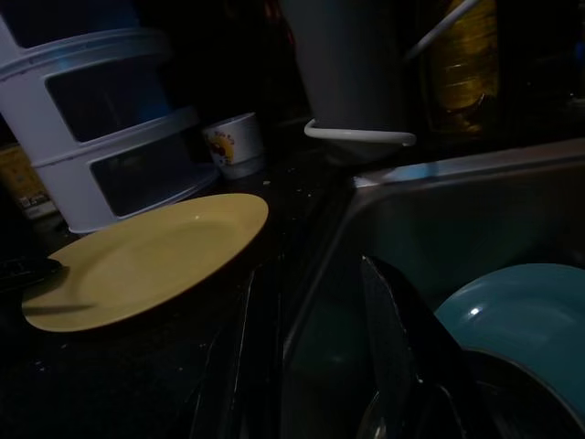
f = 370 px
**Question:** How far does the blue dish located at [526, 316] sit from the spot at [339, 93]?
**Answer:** Estimated: 30.5 cm.

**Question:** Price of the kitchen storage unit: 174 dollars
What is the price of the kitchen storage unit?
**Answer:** 174 dollars

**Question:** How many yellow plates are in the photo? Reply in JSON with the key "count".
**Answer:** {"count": 1}

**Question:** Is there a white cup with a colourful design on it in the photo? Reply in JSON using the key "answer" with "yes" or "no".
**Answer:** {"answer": "yes"}

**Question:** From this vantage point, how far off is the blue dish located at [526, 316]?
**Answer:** I'd say 36.9 cm.

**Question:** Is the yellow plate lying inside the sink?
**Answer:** No, the yellow plate is on the dark counter beside the sink.

